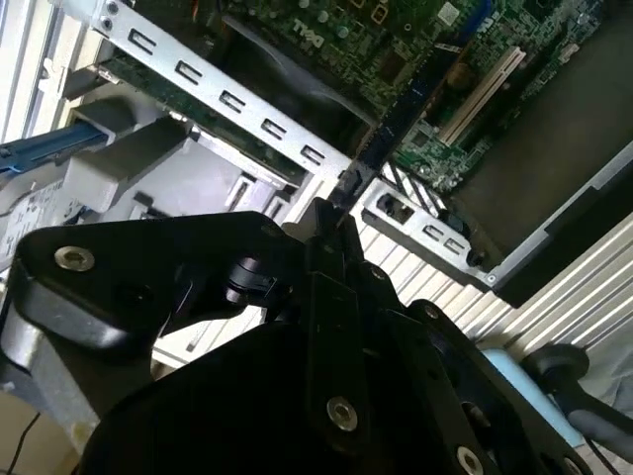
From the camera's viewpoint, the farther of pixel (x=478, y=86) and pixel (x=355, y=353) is pixel (x=478, y=86).
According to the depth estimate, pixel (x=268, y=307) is 10.8 cm from the camera.
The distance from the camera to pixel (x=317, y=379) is 6.7 cm.
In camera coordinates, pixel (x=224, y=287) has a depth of 10.2 cm.
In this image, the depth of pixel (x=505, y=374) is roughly 44.1 cm.
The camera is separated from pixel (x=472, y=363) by 9.7 cm.
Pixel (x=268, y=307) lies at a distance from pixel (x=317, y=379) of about 4.4 cm.
